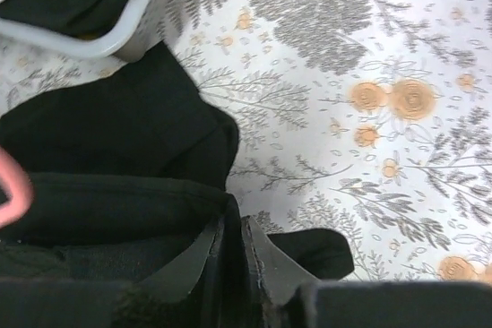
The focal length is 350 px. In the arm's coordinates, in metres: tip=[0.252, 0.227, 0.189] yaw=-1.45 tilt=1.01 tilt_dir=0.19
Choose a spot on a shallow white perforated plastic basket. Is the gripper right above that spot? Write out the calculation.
Shallow white perforated plastic basket: pixel (141, 15)
Where the gripper would land: (258, 224)
Gap right in the picture ≈ -0.076 m
Gap up in the picture ≈ 0.148 m
Picture right, in the arm's axes = (cos(yaw), sin(yaw)) = (cos(-1.45), sin(-1.45)) = (0.121, -0.993)
Picture up, in the arm's axes = (-sin(yaw), cos(yaw)) = (0.993, 0.121)
Move = gap right * picture right + gap up * picture up = -0.076 * (0.121, -0.993) + 0.148 * (0.993, 0.121) = (0.138, 0.093) m
New position = tip + move = (0.252, 0.227) + (0.138, 0.093) = (0.390, 0.320) m
Distance to move = sqrt(0.138^2 + 0.093^2) = 0.166 m
Lined up (within 0.02 m)? 0.166 >= 0.02, so no
